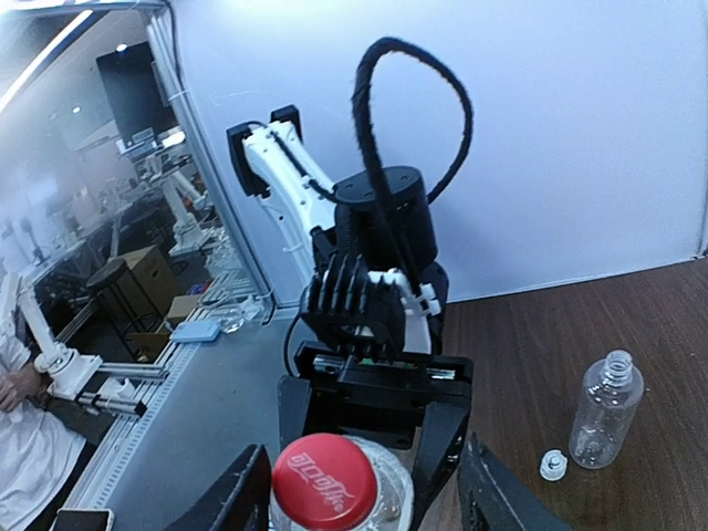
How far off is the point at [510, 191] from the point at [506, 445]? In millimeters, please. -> ~424 millimeters.
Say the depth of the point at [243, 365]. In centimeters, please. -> ~72.1 centimeters.
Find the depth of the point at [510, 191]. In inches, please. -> ~24.7 inches.
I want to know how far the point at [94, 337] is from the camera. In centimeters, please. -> ~257.7 centimeters.
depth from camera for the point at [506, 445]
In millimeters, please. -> ~426 millimeters.
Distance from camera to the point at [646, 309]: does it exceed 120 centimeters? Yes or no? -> No.
